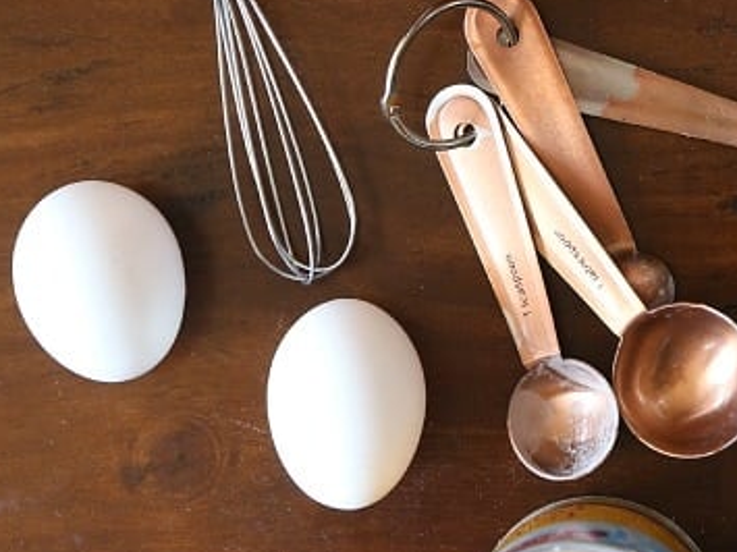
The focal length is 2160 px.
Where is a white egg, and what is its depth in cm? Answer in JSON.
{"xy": [345, 403], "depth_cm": 57.6}
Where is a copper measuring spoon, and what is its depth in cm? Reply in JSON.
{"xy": [511, 268], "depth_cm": 59.2}
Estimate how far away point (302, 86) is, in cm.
59.4
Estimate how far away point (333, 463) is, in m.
0.578
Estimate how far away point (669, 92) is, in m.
0.584
